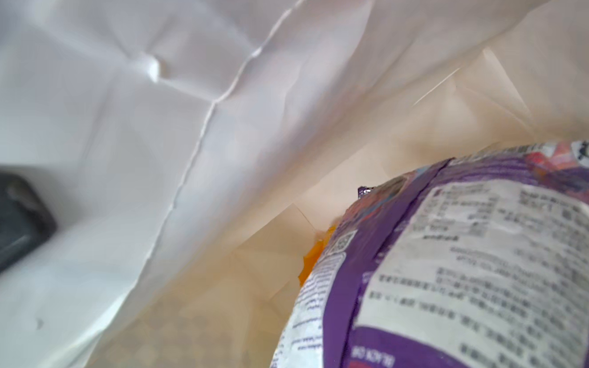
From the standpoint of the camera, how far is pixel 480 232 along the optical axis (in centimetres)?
7.1

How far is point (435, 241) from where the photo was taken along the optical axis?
7.5cm

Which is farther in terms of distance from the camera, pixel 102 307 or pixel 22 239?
pixel 102 307

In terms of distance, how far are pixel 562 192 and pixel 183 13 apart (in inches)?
3.76

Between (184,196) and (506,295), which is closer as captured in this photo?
(506,295)

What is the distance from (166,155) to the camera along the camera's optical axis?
7.4cm

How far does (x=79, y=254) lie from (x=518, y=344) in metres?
0.100

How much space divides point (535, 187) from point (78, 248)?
0.116 metres

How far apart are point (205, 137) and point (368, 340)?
0.058 metres

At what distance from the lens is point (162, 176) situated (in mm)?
76

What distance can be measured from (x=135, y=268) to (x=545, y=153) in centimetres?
12.1

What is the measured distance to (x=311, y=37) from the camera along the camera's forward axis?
2.80 inches

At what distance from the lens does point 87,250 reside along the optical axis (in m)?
0.077

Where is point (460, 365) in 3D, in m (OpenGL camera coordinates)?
(0.033, -0.034, -0.053)

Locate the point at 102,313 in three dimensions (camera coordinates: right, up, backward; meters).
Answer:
(-0.054, -0.035, -0.087)

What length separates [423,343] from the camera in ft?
0.189

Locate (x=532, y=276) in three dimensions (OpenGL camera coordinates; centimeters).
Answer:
(5.4, -2.0, -6.1)

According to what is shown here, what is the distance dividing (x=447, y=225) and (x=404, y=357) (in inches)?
1.42

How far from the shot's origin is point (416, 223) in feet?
0.272

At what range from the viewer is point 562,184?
0.074 m
